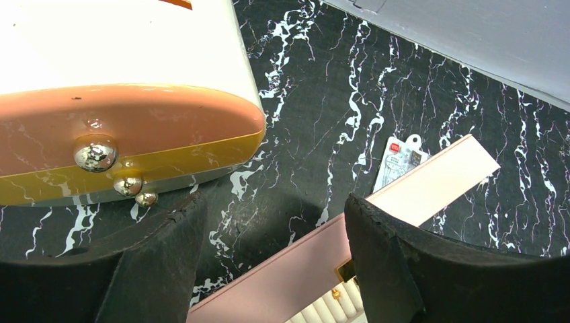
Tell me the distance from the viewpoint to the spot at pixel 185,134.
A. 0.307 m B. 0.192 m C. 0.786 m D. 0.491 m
B. 0.192 m

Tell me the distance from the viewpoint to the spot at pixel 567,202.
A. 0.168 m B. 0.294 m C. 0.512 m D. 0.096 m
C. 0.512 m

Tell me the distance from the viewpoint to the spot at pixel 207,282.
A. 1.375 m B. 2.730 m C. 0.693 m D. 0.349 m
D. 0.349 m

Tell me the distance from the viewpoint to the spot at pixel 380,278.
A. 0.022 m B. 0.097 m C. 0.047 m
B. 0.097 m

